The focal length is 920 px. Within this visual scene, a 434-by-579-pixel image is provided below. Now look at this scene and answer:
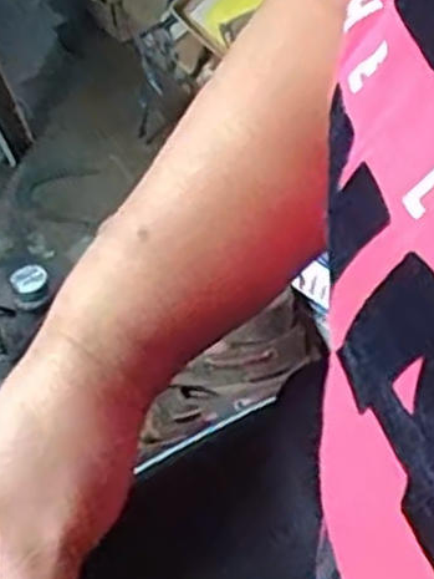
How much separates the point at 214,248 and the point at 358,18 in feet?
0.427

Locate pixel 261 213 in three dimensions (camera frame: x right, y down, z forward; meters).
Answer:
(0.016, -0.027, 0.336)

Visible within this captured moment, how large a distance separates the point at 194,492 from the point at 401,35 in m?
0.213

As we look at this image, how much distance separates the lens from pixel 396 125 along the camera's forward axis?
195mm

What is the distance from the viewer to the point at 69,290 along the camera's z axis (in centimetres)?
34.2

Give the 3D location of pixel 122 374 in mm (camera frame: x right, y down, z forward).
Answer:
(-32, 28, 331)

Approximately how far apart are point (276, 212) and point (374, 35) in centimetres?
12.6

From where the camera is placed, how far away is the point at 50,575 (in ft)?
1.009

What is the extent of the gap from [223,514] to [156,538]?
2.5cm

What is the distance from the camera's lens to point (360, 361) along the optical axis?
0.210m

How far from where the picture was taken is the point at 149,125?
3.786 ft

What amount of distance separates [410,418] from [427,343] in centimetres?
1.8

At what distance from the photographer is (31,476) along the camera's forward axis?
30.8cm

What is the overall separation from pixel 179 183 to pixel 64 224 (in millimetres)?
769

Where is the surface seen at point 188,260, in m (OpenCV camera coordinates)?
(-0.010, -0.011, 0.335)

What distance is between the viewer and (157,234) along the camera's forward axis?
334mm

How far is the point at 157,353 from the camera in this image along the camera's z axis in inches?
13.37

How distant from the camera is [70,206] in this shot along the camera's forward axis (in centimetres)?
112.3
